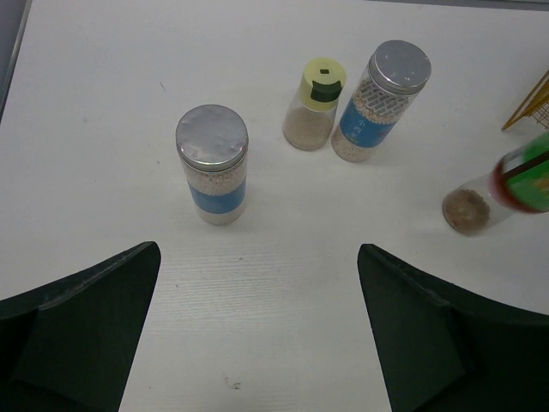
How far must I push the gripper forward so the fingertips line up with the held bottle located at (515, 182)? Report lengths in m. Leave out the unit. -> 0.149
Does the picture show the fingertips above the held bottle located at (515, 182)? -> no
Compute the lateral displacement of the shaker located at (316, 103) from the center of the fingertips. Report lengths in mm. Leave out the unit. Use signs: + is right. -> 53
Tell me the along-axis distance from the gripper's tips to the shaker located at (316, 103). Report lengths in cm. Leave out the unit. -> 23.5
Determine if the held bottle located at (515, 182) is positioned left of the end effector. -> no
